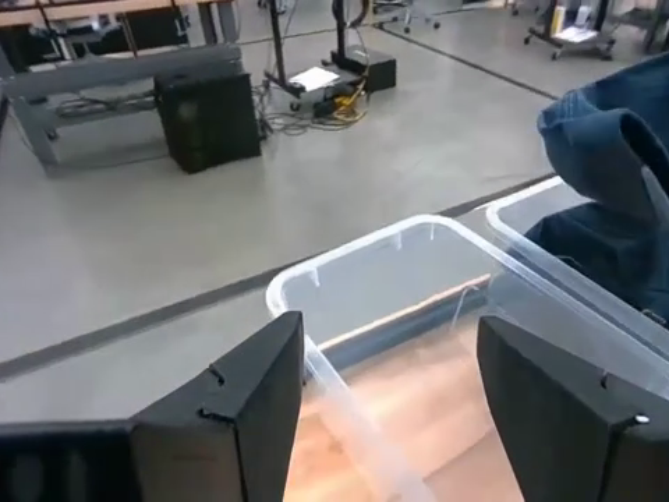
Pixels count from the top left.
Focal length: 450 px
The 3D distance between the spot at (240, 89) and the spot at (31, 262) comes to 4.6 ft.
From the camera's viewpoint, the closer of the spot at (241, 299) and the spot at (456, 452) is the spot at (456, 452).
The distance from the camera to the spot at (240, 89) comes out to 8.6 ft.
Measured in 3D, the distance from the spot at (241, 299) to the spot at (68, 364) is 2.1 ft.
